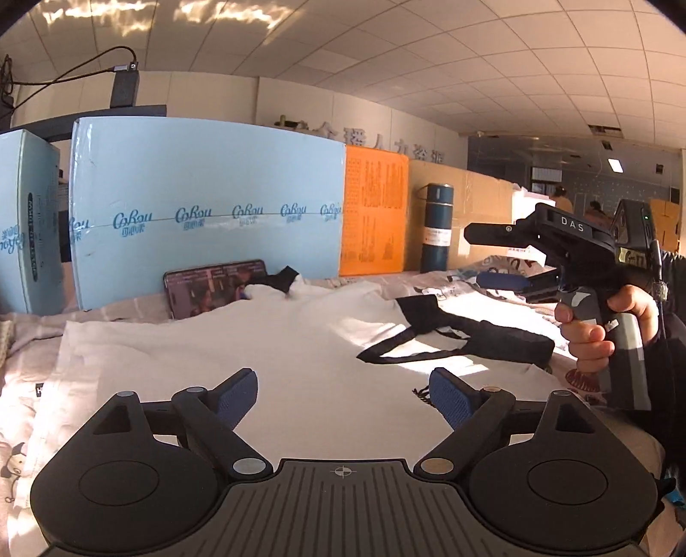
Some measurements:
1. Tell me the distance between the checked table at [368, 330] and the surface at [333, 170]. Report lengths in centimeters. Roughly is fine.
Not in view
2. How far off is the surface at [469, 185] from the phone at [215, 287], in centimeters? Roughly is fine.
59
